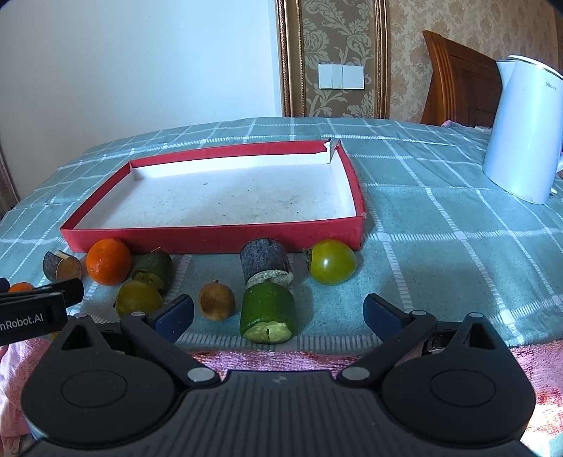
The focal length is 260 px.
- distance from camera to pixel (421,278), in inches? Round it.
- 7 inches
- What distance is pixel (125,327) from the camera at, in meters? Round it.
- 0.07 meters
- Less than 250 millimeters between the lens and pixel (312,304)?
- yep
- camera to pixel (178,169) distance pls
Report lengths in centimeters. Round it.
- 36 centimeters
